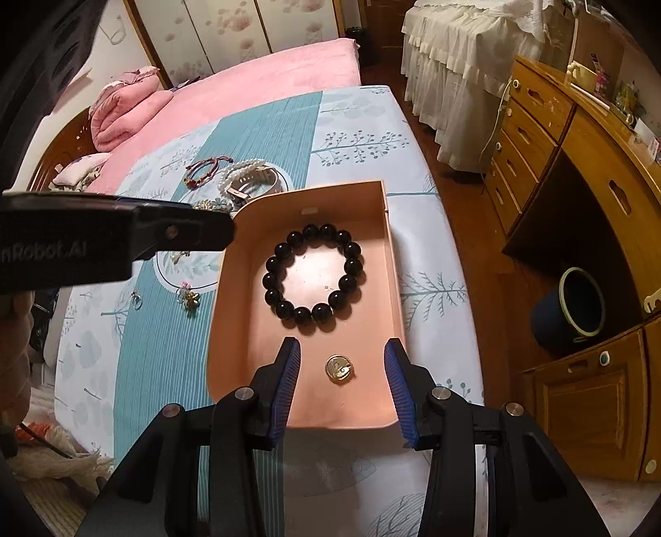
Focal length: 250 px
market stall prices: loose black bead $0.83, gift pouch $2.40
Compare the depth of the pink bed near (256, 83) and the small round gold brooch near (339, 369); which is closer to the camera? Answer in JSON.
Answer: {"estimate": "small round gold brooch"}
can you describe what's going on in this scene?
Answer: a gripper is held over a table covered with a leaf-patterned cloth, where jewelry is laid out in and around a peach tray. the room looks like a bedroom, with wooden furniture off to the right.
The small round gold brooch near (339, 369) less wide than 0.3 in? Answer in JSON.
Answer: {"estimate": false}
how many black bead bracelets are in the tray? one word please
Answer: one
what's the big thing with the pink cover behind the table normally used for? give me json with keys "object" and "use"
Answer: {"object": "bed", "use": "sleeping and resting"}
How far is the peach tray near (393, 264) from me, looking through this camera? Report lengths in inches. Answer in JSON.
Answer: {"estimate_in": 6}
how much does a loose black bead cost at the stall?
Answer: a loose black bead costs $0.83.
